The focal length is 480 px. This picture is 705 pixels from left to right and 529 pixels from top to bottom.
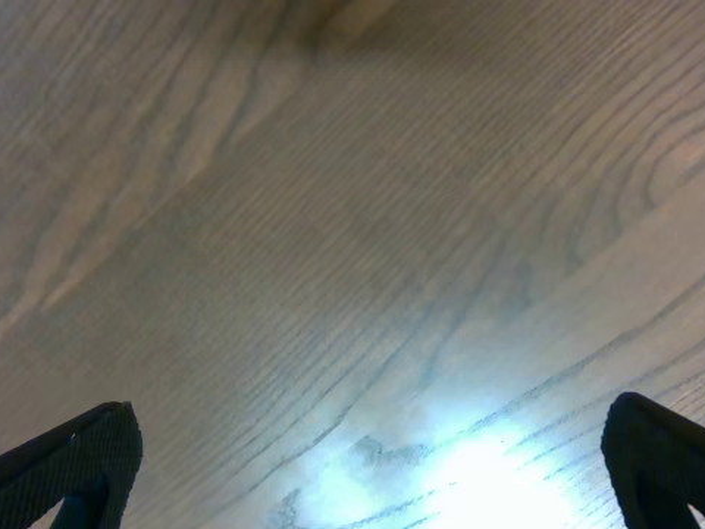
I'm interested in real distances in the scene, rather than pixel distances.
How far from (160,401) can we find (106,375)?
0.037 meters

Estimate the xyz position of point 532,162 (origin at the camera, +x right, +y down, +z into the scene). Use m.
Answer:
(0.100, -0.057, 0.261)

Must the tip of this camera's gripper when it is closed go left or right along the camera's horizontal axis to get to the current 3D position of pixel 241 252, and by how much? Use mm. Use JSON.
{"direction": "left", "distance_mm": 67}

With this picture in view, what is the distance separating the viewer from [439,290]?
27.2 centimetres

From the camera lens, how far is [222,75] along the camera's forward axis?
0.268 metres

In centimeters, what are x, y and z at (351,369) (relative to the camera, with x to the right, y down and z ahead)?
(0.0, 6.2, 28.0)

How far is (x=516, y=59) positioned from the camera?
0.256m

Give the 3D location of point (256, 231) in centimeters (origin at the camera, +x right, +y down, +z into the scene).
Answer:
(-5.5, -1.9, 27.6)

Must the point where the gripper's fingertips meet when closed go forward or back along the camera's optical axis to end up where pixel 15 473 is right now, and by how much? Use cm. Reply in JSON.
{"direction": "back", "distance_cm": 2.6}

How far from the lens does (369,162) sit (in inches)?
10.52

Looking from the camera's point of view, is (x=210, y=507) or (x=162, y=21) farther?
(x=210, y=507)

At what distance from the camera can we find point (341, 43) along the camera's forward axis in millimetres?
261

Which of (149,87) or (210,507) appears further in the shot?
(210,507)

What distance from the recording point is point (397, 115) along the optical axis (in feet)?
0.864

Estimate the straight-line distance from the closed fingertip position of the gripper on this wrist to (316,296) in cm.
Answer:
18.5

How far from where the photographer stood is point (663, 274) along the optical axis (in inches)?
10.31

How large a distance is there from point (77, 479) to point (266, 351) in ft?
0.673

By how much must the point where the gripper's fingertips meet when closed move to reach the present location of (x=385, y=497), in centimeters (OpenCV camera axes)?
(1.7, 10.6, 19.2)

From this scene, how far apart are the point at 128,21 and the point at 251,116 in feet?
0.286

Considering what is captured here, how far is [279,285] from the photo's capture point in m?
0.278

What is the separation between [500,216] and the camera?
0.870 feet

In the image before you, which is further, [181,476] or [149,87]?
[181,476]

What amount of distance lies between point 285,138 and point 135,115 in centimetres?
8.7

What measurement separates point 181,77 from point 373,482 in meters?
0.261

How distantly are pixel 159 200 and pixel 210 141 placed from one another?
45 mm
